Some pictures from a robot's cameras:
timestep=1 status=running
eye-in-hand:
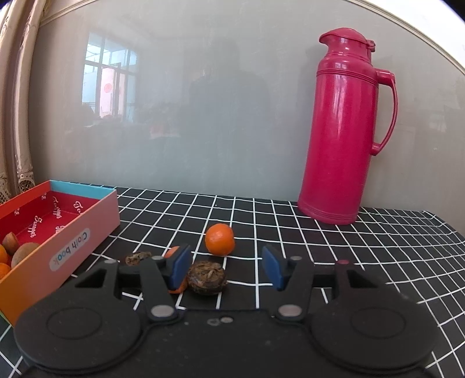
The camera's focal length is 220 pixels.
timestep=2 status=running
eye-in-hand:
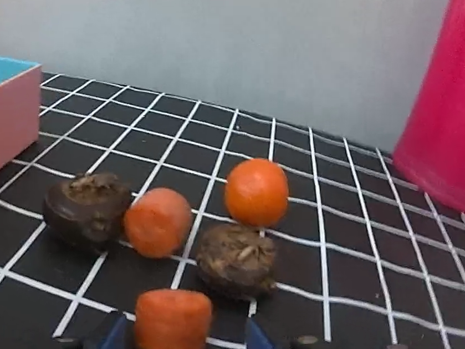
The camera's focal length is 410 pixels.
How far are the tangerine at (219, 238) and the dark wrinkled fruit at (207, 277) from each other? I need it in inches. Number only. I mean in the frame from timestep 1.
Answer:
2.5
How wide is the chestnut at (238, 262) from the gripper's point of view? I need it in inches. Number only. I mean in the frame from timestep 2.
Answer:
1.5
